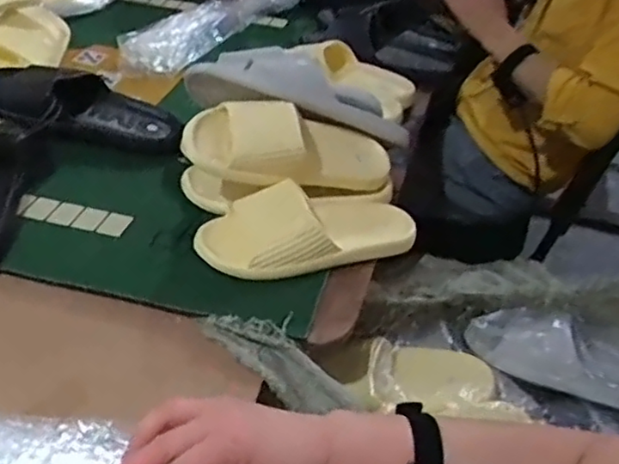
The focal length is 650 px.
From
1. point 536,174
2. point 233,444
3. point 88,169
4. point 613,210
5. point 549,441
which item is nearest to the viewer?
point 233,444

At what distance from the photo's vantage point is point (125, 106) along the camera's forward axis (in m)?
0.923

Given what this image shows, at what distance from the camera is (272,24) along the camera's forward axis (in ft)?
4.353

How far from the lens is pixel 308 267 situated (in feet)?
2.306

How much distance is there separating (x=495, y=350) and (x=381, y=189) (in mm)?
248

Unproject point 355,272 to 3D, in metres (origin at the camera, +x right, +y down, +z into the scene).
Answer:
(0.052, 0.046, 0.732)

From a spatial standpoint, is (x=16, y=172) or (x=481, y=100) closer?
(x=16, y=172)

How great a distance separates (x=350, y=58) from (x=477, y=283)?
0.438 m

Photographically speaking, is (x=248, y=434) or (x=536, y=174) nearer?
(x=248, y=434)

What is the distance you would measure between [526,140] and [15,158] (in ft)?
2.765

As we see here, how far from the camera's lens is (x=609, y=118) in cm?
98.9

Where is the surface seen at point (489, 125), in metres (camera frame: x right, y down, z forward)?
(0.338, -0.201, 1.223)

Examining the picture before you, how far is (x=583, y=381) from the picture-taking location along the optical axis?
78.4 centimetres

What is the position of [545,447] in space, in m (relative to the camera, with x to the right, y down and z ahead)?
(0.178, 0.162, 0.492)

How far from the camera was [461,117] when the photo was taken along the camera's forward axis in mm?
1246

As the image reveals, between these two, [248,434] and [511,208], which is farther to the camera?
[511,208]

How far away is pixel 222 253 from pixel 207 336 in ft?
0.318

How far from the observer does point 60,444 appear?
1.648ft

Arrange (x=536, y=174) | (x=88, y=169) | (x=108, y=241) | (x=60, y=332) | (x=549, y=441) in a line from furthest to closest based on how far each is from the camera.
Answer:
(x=536, y=174) → (x=88, y=169) → (x=108, y=241) → (x=60, y=332) → (x=549, y=441)

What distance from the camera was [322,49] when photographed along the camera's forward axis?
1072 millimetres

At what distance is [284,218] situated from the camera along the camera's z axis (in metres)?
0.678

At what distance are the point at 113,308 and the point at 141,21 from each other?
87.7 centimetres

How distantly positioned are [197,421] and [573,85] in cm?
76.7
